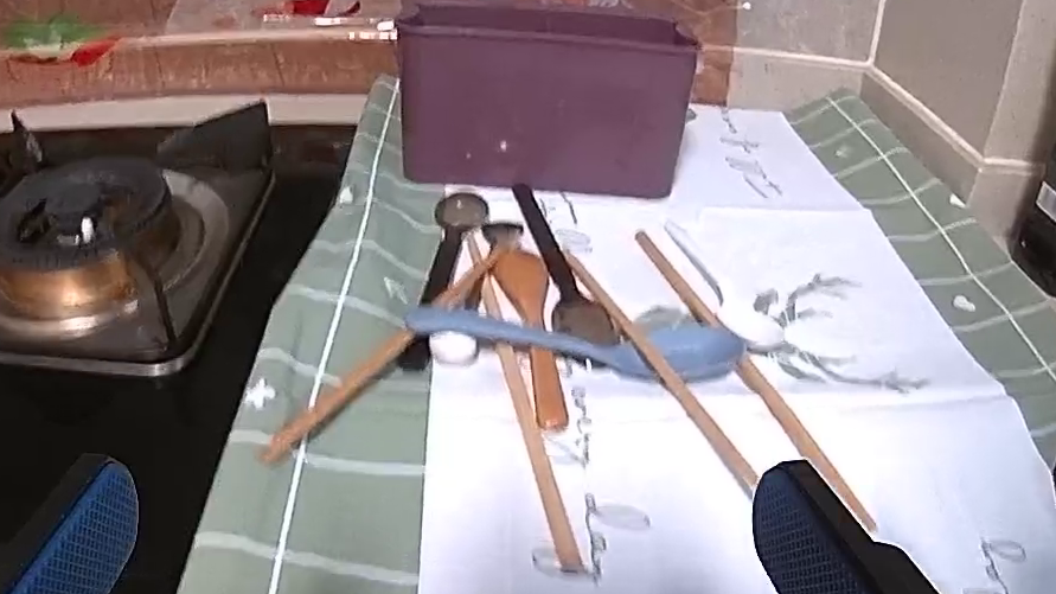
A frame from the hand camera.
Since the blue spoon @ (x=699, y=353) won't move, the wooden spoon @ (x=522, y=279) must go to the right in the image to meet it.
Vertical direction in the photo, the purple utensil box @ (x=542, y=96) to the wooden spoon @ (x=522, y=279): down.
The blue spoon @ (x=699, y=353) reaches the purple utensil box @ (x=542, y=96) after moving, by the camera's directions, 5.8cm left, 14.2cm up and 12.0cm forward.
